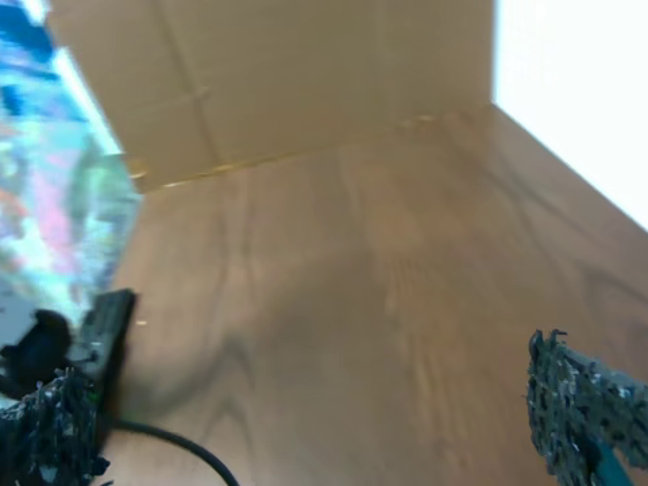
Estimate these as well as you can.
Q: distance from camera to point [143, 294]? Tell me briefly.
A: 27.9 inches, roughly.
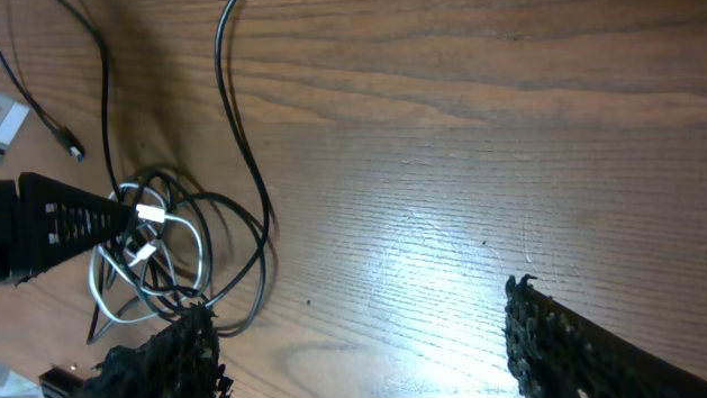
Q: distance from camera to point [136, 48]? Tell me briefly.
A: 12.6 inches, roughly.
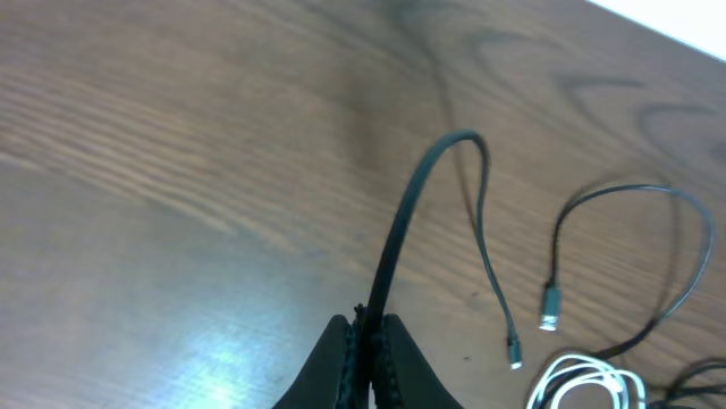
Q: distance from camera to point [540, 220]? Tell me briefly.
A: 14.5 inches, roughly.
